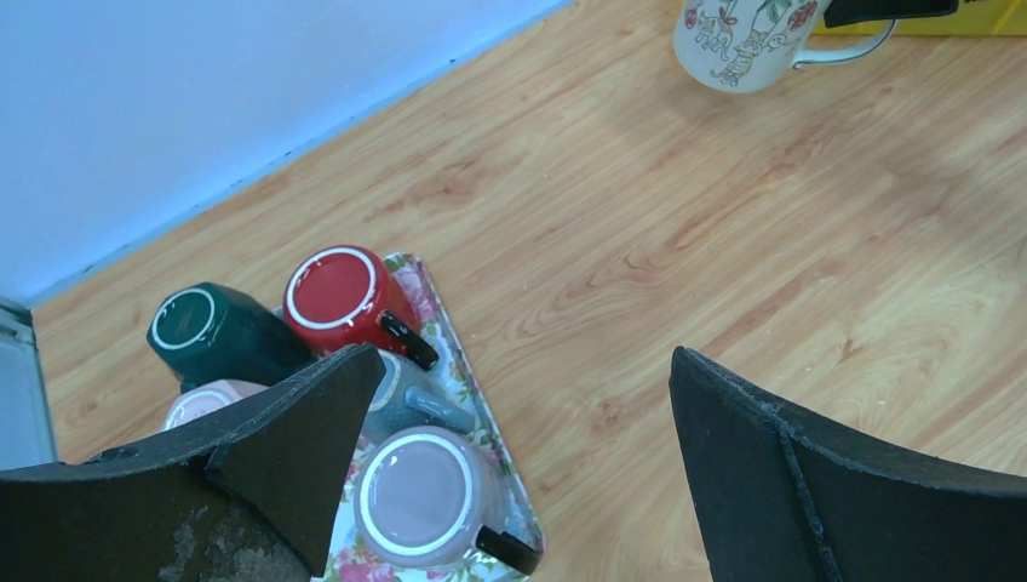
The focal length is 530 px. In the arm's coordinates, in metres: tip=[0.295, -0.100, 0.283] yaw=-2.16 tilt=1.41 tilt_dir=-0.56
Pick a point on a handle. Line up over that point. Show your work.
Handle: at (422, 400)
Spot straight below the gripper: (580, 500)
Offset right in the picture: about -0.101 m
Offset up in the picture: about 0.055 m
Picture right, in the arm's axes = (cos(yaw), sin(yaw)) = (cos(-2.16), sin(-2.16)) = (-0.556, -0.831)
Picture up, in the arm's axes = (-sin(yaw), cos(yaw)) = (0.831, -0.556)
Move = offset right * picture right + offset up * picture up = -0.101 * (-0.556, -0.831) + 0.055 * (0.831, -0.556) = (0.102, 0.053) m
Goal = tip + move = (0.295, -0.100) + (0.102, 0.053) = (0.397, -0.047) m
Distance to move = sqrt(0.102^2 + 0.053^2) = 0.115 m
Lined up to begin with (within 0.02 m)? 0.115 >= 0.02, so no
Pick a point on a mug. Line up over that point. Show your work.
Mug: at (739, 36)
Spot straight below the gripper: (580, 500)
Offset right in the picture: about 0.144 m
Offset up in the picture: about 0.306 m
Picture right, in the arm's axes = (cos(yaw), sin(yaw)) = (cos(-2.16), sin(-2.16)) = (-0.556, -0.831)
Picture up, in the arm's axes = (-sin(yaw), cos(yaw)) = (0.831, -0.556)
Move = offset right * picture right + offset up * picture up = 0.144 * (-0.556, -0.831) + 0.306 * (0.831, -0.556) = (0.174, -0.290) m
Goal = tip + move = (0.295, -0.100) + (0.174, -0.290) = (0.469, -0.390) m
Distance to move = sqrt(0.174^2 + (-0.290)^2) = 0.338 m
Lined up to begin with (within 0.02 m)? 0.338 >= 0.02, so no
